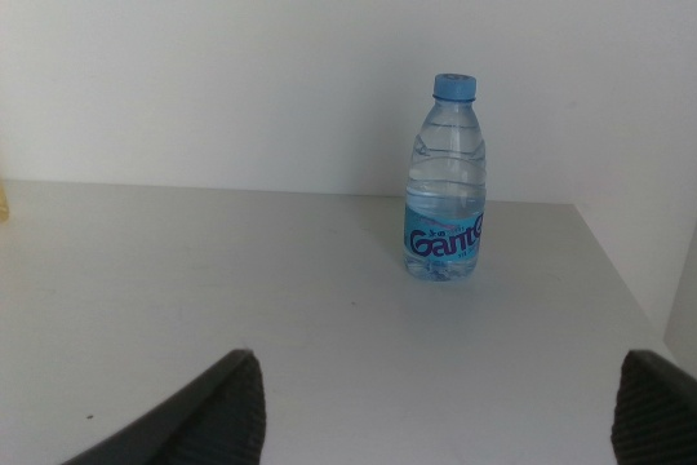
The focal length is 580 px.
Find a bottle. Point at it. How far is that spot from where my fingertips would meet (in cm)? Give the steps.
Where the fingertips would meet: pixel (444, 387), depth ≈ 11.9 cm
Bottle: pixel (445, 181), depth ≈ 47.2 cm
Ahead = object depth - fingertip depth = 47.2 - 11.9 = 35.3 cm
Right of the fingertips ≈ 2.0 cm
Down from the fingertips ≈ -7.2 cm
Distance = √(ahead² + right² + down²) = √(35.3² + 2.0² + (-7.2)²) = 36.1 cm
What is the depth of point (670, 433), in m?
0.096
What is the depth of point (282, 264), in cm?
51.3
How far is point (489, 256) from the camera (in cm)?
56.2
